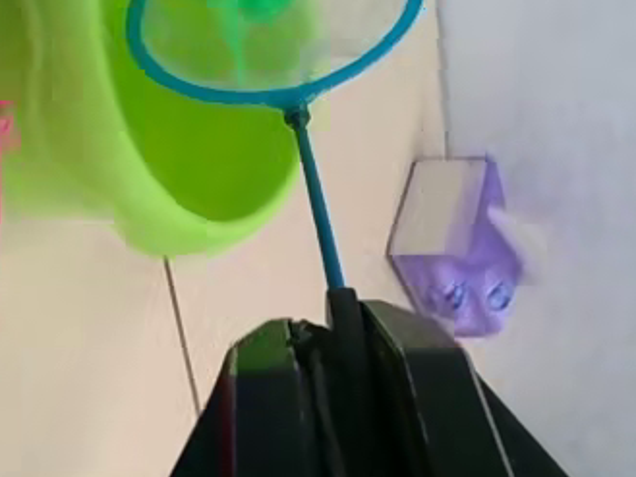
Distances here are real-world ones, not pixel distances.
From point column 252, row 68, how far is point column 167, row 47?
0.020 m
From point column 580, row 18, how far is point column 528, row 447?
0.621 m
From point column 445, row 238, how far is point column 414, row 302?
0.067 m
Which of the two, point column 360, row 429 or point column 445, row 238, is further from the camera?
point column 445, row 238
